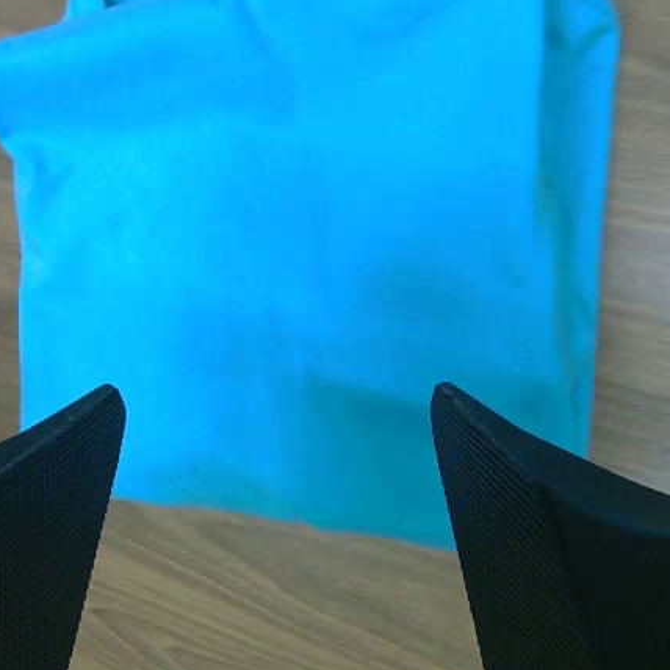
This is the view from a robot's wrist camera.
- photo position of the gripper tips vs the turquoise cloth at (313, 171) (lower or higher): lower
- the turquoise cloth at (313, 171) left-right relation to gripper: right
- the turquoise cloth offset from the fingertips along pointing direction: 9cm
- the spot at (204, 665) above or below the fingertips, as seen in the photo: below
